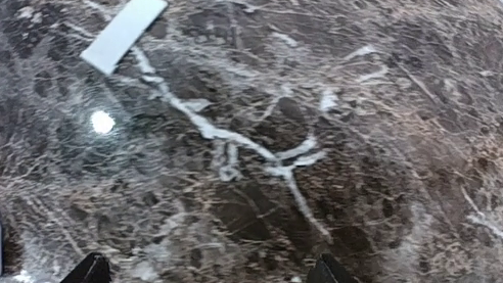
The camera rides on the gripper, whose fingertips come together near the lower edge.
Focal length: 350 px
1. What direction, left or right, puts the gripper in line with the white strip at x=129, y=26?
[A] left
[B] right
A
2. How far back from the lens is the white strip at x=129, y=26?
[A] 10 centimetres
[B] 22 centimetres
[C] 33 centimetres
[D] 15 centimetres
B
